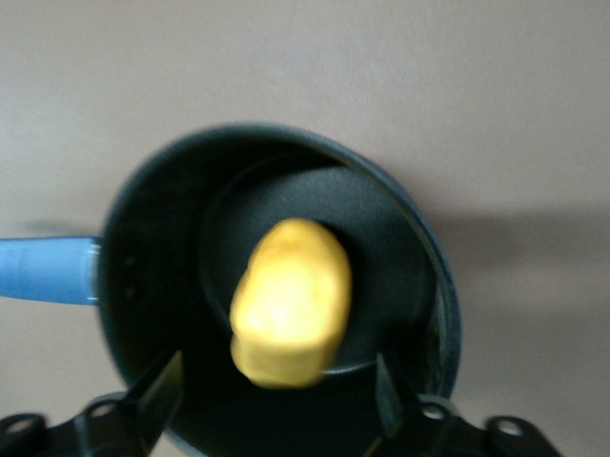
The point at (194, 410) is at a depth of 192 millimetres.
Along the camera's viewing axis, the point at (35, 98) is 276 millimetres out.
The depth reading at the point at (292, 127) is 226 millimetres.
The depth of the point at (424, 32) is 198 millimetres.
